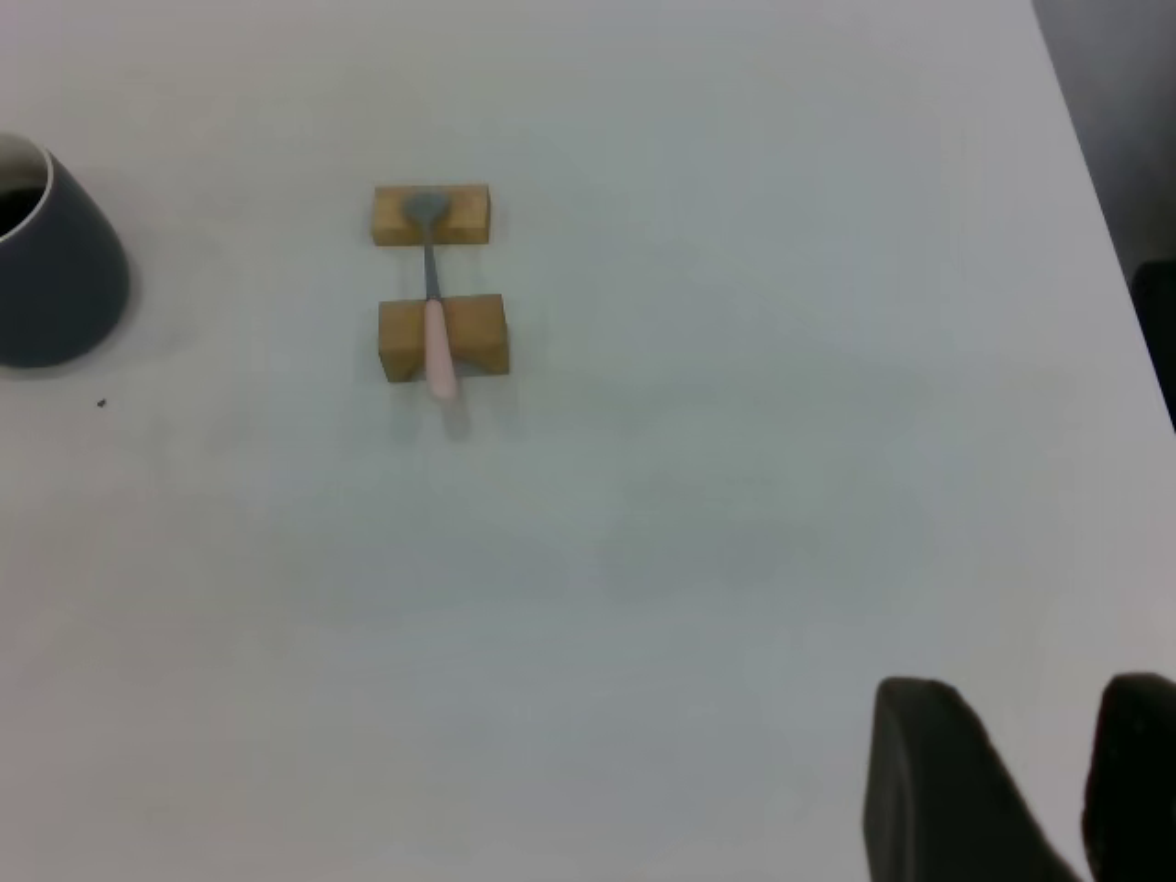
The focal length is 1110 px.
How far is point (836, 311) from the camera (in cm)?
58.6
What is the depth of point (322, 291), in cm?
59.4
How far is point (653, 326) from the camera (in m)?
0.582
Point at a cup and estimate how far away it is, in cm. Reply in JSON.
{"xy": [46, 267], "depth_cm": 52.7}
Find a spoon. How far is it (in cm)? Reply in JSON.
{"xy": [436, 313], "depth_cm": 54.2}
